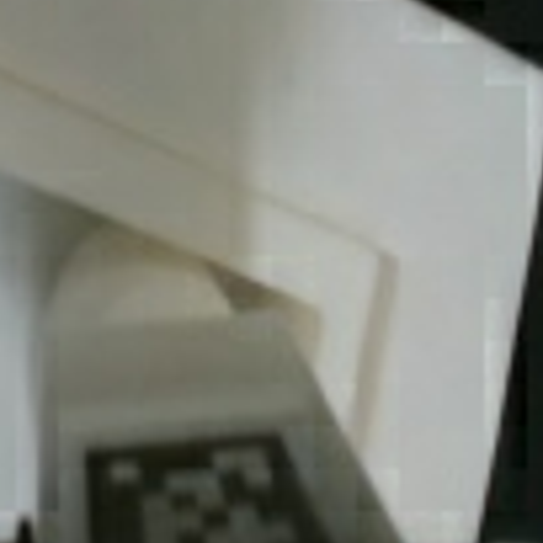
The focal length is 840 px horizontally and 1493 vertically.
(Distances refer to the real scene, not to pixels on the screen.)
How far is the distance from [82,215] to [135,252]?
0.079 feet

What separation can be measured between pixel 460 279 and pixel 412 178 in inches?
0.48

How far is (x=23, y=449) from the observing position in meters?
0.137

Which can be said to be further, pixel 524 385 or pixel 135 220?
pixel 524 385

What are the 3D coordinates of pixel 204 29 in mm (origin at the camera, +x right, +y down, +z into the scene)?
(-9, -18, 112)

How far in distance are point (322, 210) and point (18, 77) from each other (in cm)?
4.4

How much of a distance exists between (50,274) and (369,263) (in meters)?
0.051

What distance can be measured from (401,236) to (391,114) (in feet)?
0.034

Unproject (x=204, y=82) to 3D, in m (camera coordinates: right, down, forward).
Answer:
(-0.009, -0.014, 0.113)

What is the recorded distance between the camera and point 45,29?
105mm

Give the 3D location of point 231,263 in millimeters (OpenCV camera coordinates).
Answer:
(-6, -1, 118)

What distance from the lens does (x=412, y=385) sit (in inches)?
5.13

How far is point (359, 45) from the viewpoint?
12.0 cm

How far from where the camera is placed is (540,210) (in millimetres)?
164

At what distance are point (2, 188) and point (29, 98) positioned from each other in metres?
0.027

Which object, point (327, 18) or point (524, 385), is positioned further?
point (524, 385)

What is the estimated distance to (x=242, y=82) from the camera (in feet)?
0.376

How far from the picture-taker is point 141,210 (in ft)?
0.370

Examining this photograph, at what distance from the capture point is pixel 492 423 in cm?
13.6

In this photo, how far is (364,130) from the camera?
0.399ft

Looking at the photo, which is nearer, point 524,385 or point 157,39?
point 157,39
